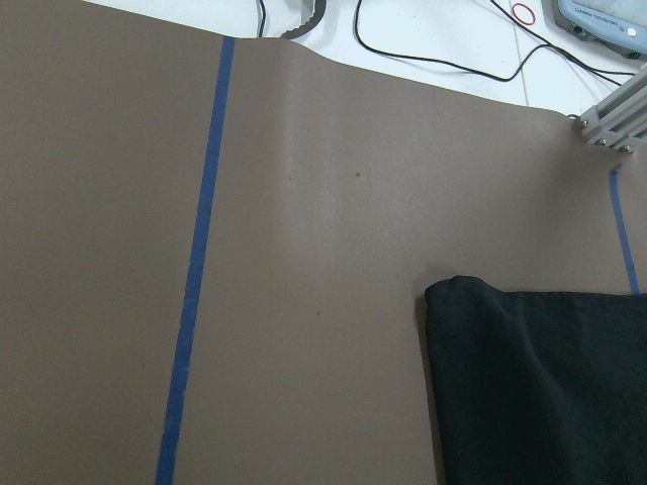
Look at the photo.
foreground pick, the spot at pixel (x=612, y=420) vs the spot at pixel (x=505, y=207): spot at pixel (x=612, y=420)
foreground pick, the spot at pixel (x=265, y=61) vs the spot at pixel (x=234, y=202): spot at pixel (x=234, y=202)
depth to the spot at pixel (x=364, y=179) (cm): 39.7
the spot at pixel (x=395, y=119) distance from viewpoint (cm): 43.0
